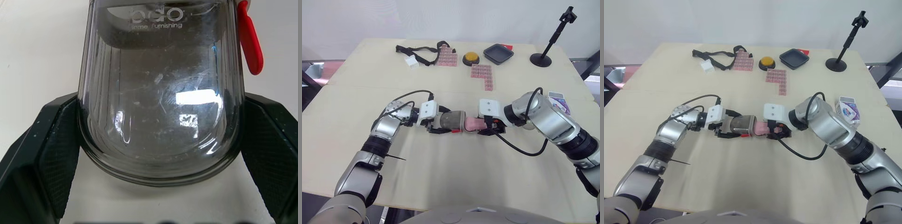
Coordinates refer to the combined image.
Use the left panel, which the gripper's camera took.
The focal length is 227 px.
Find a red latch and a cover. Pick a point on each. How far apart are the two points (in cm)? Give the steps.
Red latch: pixel (249, 47), depth ≈ 9.9 cm
Cover: pixel (163, 79), depth ≈ 8.7 cm
Offset across the image ≈ 4.2 cm
Depth offset = 9.9 - 8.7 = 1.2 cm
Straight-line distance = √(offset across the image² + depth offset²) = √(4.2² + 1.2²) = 4.4 cm
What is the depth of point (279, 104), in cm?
7.5
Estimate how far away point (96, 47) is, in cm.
9.6
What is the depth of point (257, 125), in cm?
7.8
